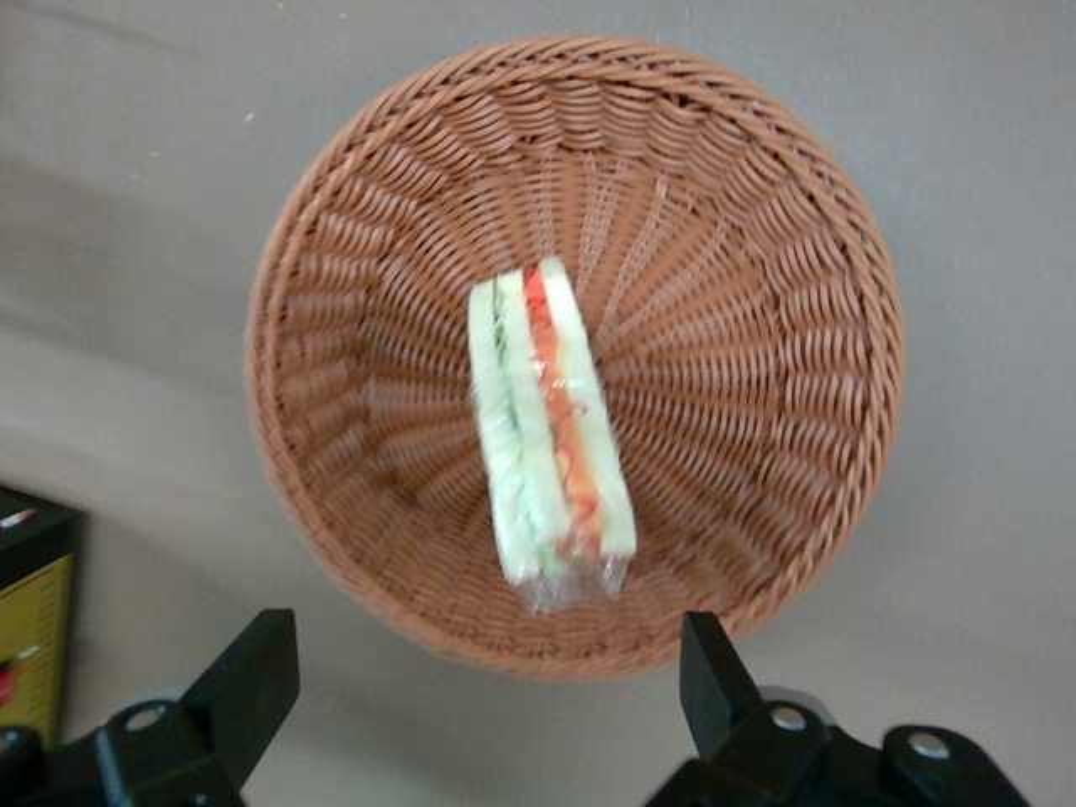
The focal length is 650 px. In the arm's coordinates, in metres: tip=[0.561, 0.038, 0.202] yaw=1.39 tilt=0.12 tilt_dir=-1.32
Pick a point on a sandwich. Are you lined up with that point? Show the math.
Sandwich: pixel (547, 448)
Where the gripper would land: (533, 506)
Gap right in the image ~ 0.004 m
Gap up in the image ~ 0.018 m
Image right, in the arm's axes = (cos(yaw), sin(yaw)) = (cos(1.39), sin(1.39)) = (0.180, 0.984)
Image up, in the arm's axes = (-sin(yaw), cos(yaw)) = (-0.984, 0.180)
Move = gap right * image right + gap up * image up = 0.004 * (0.180, 0.984) + 0.018 * (-0.984, 0.180) = (-0.017, 0.007) m
Target = tip + move = (0.561, 0.038) + (-0.017, 0.007) = (0.544, 0.045) m
Distance to move = sqrt((-0.017)**2 + 0.007**2) = 0.018 m
Lined up (within 0.02 m)? 0.018 < 0.02, so yes
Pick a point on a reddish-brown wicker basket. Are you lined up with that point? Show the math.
Reddish-brown wicker basket: pixel (284, 338)
Where the gripper would land: (533, 506)
Gap right in the image ~ -0.124 m
Gap up in the image ~ 0.056 m
Image right, in the arm's axes = (cos(yaw), sin(yaw)) = (cos(1.39), sin(1.39)) = (0.180, 0.984)
Image up, in the arm's axes = (-sin(yaw), cos(yaw)) = (-0.984, 0.180)
Move = gap right * image right + gap up * image up = -0.124 * (0.180, 0.984) + 0.056 * (-0.984, 0.180) = (-0.077, -0.112) m
Target = tip + move = (0.561, 0.038) + (-0.077, -0.112) = (0.484, -0.074) m
Distance to move = sqrt((-0.077)**2 + (-0.112)**2) = 0.136 m
Lined up (within 0.02 m)? 0.136 >= 0.02, so no
